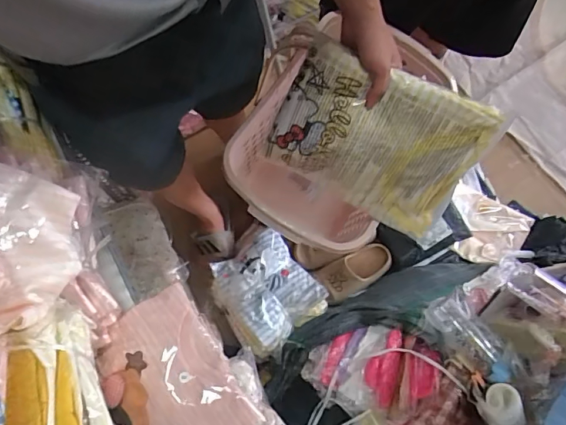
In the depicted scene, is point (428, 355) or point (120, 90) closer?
point (120, 90)

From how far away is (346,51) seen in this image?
0.613 metres

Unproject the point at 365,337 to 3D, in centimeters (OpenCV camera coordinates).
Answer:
(19.7, 29.9, 109.4)

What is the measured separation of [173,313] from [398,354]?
25.67 inches

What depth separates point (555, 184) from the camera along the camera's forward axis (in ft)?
4.748

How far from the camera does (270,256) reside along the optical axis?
121.8 centimetres

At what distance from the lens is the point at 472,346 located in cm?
103.8

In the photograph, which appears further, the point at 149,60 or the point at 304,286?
the point at 304,286

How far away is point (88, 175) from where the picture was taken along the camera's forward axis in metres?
0.606

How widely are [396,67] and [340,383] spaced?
71.1cm

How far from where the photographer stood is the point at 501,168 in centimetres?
147.4

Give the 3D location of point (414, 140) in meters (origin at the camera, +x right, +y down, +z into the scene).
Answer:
(0.185, -0.102, 0.645)

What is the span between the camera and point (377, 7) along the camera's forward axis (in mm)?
581

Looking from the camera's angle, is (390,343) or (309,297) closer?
(390,343)

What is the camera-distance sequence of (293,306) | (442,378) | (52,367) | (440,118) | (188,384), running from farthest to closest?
(293,306) > (442,378) > (440,118) > (188,384) > (52,367)

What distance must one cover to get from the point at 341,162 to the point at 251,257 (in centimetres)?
57.9

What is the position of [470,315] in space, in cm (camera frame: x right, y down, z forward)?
(42.6, 23.5, 104.5)

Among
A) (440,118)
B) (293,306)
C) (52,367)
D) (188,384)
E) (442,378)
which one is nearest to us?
(52,367)

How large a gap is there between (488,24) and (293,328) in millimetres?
806

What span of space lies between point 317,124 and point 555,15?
1.320 m

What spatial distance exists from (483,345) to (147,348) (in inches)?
30.80

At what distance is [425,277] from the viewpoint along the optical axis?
1.213 m

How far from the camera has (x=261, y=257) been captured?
3.963 ft
